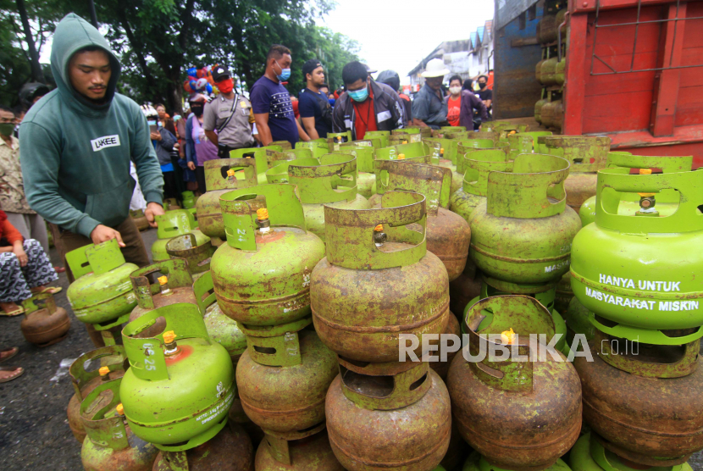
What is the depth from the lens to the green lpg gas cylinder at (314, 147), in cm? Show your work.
Opposite edges: (294, 148), (327, 143)
Physical size parallel to the image plane ≈ 35.5 cm
Size in the image = √((327 − 294)² + (148 − 143)²) = 33 px
Focal length ≈ 400 px
Distance from the camera = focal length × physical size ÷ size in the image = 400 × 35.5 ÷ 33 = 430.3 cm
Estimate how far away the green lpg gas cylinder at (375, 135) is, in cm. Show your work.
Opposite edges: (363, 139), (388, 139)
Physical size parallel to the image plane ≈ 29.8 cm
Size in the image = 388 − 363 = 25 px
Distance from the camera = focal length × physical size ÷ size in the image = 400 × 29.8 ÷ 25 = 476.8 cm
